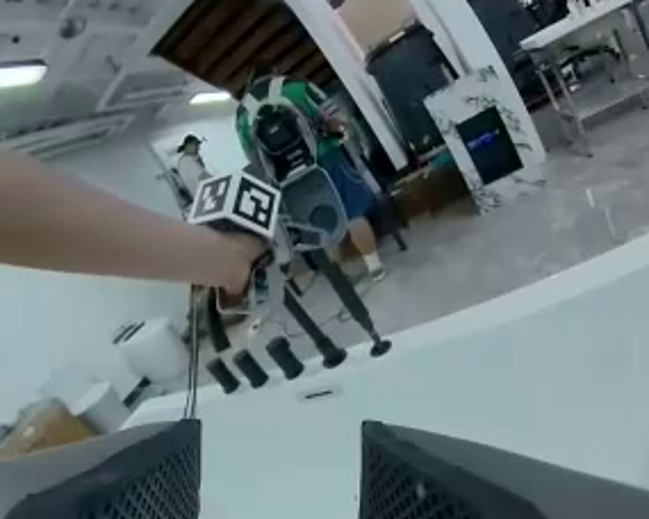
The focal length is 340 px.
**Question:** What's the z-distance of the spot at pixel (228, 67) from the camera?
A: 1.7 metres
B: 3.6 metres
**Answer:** B: 3.6 metres

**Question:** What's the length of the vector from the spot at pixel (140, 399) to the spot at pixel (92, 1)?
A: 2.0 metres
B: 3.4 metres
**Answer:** B: 3.4 metres

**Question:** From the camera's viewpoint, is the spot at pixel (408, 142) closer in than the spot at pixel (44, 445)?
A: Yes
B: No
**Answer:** B: No

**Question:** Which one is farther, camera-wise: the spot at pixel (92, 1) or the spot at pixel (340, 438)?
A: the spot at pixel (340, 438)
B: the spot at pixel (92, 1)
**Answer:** B: the spot at pixel (92, 1)

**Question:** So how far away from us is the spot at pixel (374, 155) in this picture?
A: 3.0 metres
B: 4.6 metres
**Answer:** A: 3.0 metres

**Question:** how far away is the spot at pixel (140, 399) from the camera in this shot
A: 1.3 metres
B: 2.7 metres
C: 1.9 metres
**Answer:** B: 2.7 metres

